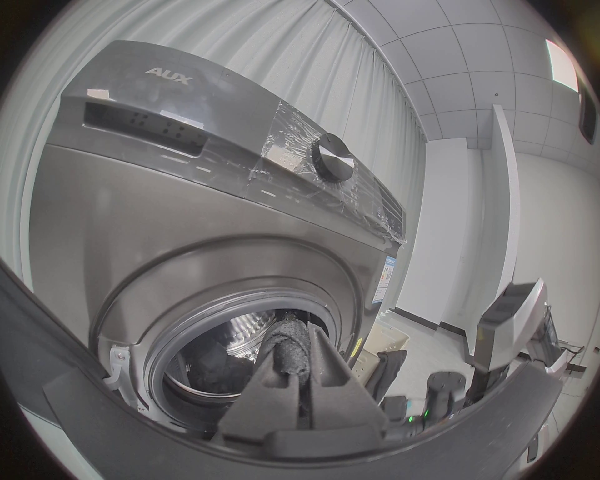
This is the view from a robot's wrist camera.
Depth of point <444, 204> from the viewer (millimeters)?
1816 mm
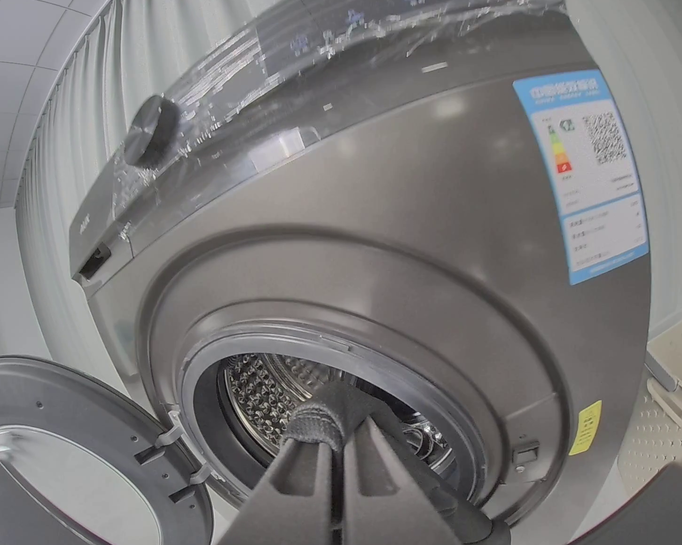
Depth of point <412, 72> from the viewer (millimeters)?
99 mm
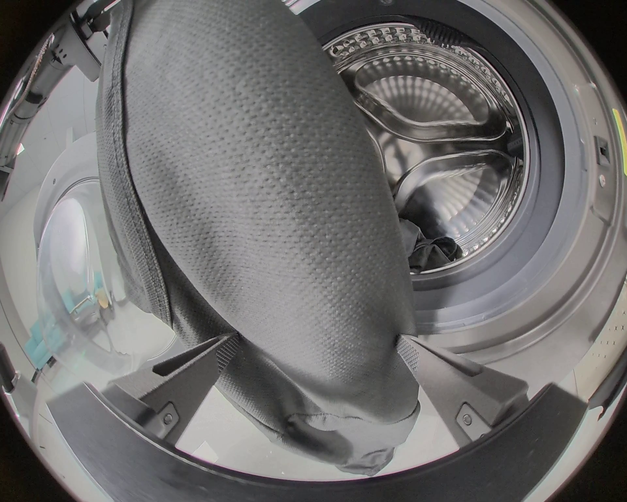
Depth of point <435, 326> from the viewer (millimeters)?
133 mm
